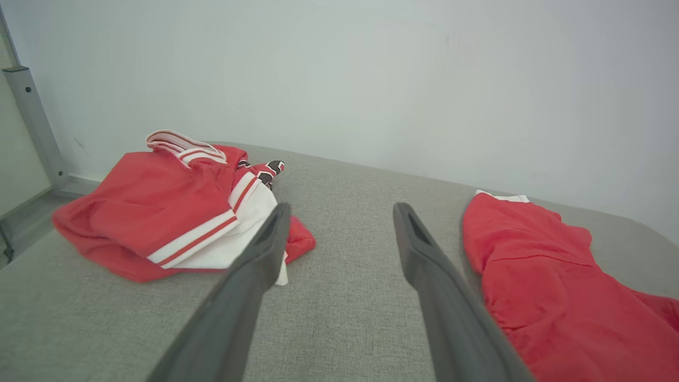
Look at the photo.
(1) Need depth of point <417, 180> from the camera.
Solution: That's 44.4 cm.
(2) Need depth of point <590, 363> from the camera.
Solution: That's 18.0 cm.
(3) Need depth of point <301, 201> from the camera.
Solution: That's 32.7 cm.
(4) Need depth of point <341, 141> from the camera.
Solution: That's 62.3 cm.
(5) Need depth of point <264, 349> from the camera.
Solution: That's 18.4 cm.
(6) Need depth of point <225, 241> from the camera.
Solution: That's 21.3 cm.
